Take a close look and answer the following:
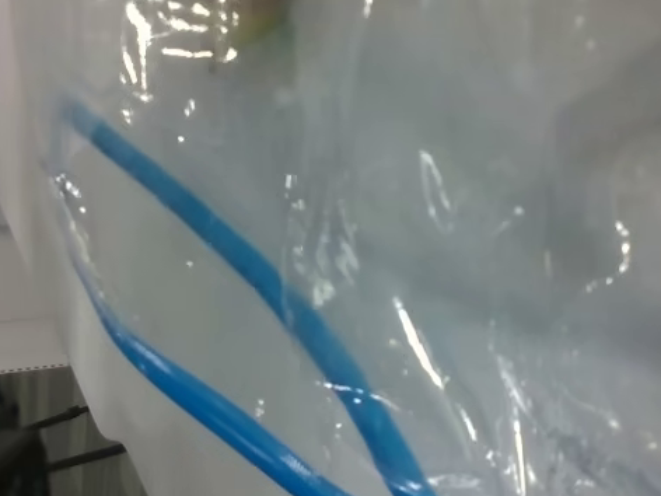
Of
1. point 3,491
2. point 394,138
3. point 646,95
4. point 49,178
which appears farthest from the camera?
point 49,178

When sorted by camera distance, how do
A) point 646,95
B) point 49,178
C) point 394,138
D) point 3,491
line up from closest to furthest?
point 3,491, point 646,95, point 394,138, point 49,178

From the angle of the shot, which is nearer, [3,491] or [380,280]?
[3,491]

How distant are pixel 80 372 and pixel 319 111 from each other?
35.0 cm

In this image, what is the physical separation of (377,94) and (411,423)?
90mm

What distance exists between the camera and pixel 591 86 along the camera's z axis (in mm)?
170

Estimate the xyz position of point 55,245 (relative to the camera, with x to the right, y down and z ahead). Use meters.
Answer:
(-0.187, -0.001, 0.589)

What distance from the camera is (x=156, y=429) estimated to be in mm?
421

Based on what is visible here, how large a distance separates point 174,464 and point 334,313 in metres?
0.183

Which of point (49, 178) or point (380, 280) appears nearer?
point (380, 280)

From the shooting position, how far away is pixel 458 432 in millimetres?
207

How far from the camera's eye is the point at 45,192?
60.4 cm

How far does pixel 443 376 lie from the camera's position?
0.213 m

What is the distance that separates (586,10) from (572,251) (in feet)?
0.158

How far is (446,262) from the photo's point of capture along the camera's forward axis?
0.211 metres

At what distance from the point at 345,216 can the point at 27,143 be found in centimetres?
46.4

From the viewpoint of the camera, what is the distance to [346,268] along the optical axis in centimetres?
24.9

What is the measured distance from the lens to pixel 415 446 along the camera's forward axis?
0.726 ft

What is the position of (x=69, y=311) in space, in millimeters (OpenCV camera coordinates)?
(-171, 42, 565)

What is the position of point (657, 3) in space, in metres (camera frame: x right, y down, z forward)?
(0.059, -0.044, 0.154)

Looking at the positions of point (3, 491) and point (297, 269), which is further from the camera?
point (297, 269)

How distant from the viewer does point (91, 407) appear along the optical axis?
1.737ft

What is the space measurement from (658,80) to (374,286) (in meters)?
0.103
